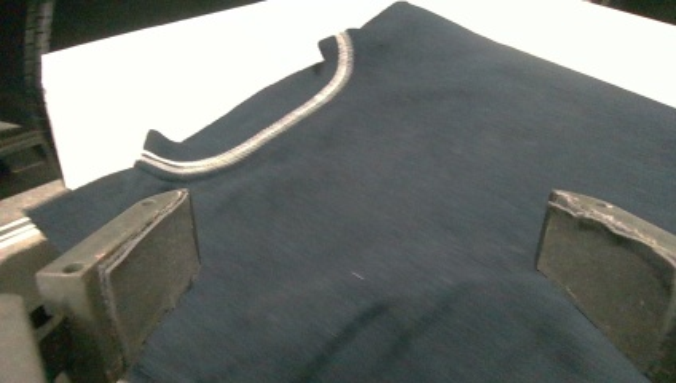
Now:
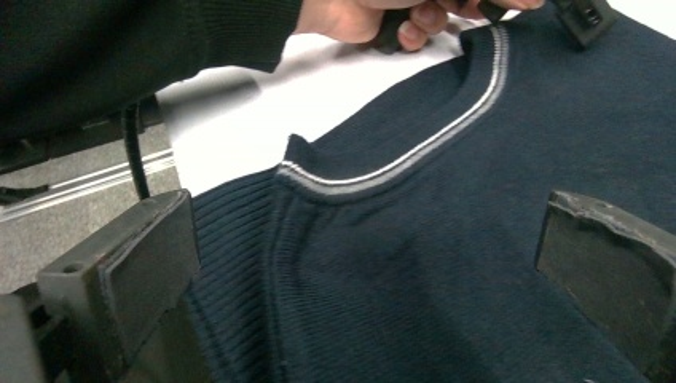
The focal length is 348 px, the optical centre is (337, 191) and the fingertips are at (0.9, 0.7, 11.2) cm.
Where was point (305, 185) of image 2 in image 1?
[160, 168]
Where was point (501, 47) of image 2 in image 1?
[346, 49]
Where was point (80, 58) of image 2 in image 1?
out of view
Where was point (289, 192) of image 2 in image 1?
[145, 174]
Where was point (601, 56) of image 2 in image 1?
[424, 50]
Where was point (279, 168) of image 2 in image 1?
[138, 156]
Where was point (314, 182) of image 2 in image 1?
[169, 165]
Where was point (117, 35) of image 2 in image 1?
out of view
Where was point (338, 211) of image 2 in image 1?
[189, 185]
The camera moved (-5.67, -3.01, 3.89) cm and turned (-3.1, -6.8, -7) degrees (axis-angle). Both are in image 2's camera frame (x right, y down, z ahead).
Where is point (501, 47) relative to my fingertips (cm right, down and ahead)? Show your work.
Match in image 1: (346, 49)
Lens distortion: small
With the camera's turn undone = (346, 49) rotated by (3.1, 6.8, 7) degrees = (407, 29)
Disparity in x = 407 - 501 = -94 px
Pixels from centre = 407 - 337 = 70 px
Depth = (focal length * move right - pixels from centre * move ahead) / disparity = (348 * (-5.67) - 70 * 3.89) / (-94) = (-1973.16 - 272.3) / (-94) = -2245.46 / (-94) = 23.9 cm
Right of the camera = (x - centre x) * depth / focal length = (501 - 337) * 23.9 / 348 = 11.3 cm
Down from the camera = (y - centre y) * depth / focal length = (47 - 191) * 23.9 / 348 = -9.9 cm
Offset = (right, down, depth) - fingertips = (11.3, -9.9, 23.9) - (0.9, 0.7, 11.2) = (10.4, -10.6, 12.7) cm
Between the fingers? no
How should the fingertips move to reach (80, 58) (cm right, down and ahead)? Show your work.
Match in image 1: out of view, so can't triangulate
Depth by eye: about 14.6 cm
Right of the camera = (x - centre x) * depth / focal length = (80 - 337) * 14.6 / 348 = -10.8 cm
Down from the camera = (y - centre y) * depth / focal length = (58 - 191) * 14.6 / 348 = -5.6 cm
Offset = (right, down, depth) - fingertips = (-10.8, -5.6, 14.6) - (0.9, 0.7, 11.2) = (-11.7, -6.3, 3.4) cm
Between the fingers? no
